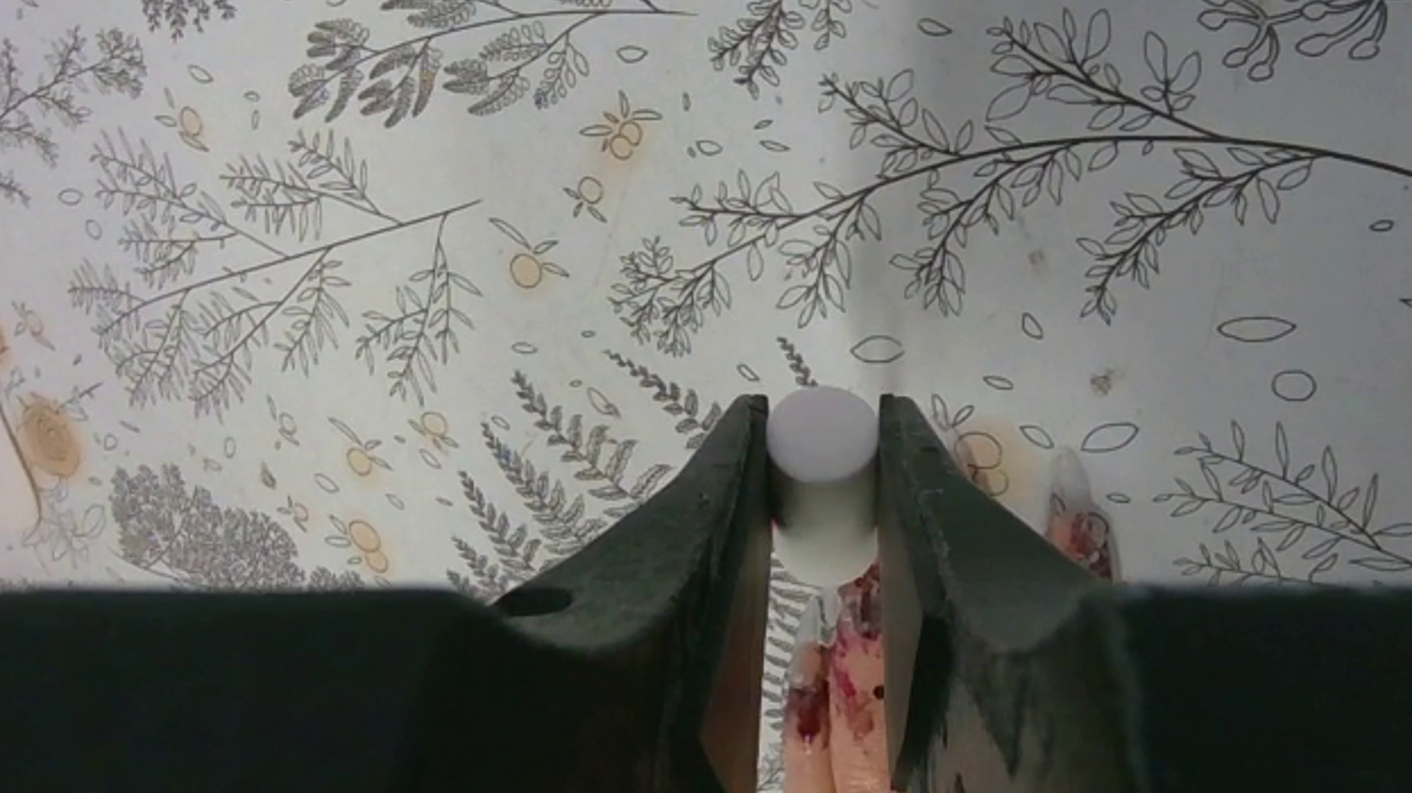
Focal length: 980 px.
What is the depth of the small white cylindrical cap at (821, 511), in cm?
14.3
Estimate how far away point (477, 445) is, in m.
0.239
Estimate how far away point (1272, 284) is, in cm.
15.5
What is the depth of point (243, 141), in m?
0.240
